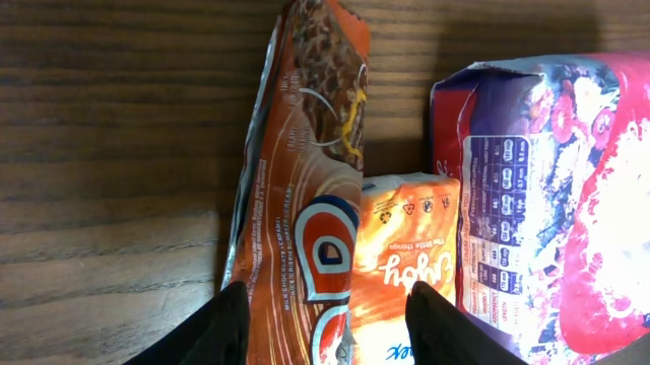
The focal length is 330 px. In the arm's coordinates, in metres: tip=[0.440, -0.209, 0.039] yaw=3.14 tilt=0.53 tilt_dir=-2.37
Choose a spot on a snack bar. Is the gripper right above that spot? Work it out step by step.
Snack bar: pixel (306, 204)
Going straight down, the gripper lands at: (311, 286)
Error right in the picture ≈ -0.001 m
Error up in the picture ≈ 0.026 m
Picture right, in the arm's axes = (cos(yaw), sin(yaw)) = (cos(3.14), sin(3.14)) = (-1.000, 0.002)
Picture up, in the arm's axes = (-sin(yaw), cos(yaw)) = (-0.002, -1.000)
Move = error right × picture right + error up × picture up = -0.001 × (-1.000, 0.002) + 0.026 × (-0.002, -1.000) = (0.001, -0.026) m
Target = tip + move = (0.440, -0.209) + (0.001, -0.026) = (0.441, -0.235) m
Length of the move = √(0.001² + (-0.026)²) = 0.026 m
Lined up (within 0.02 m)? 0.026 ≥ 0.02, so no
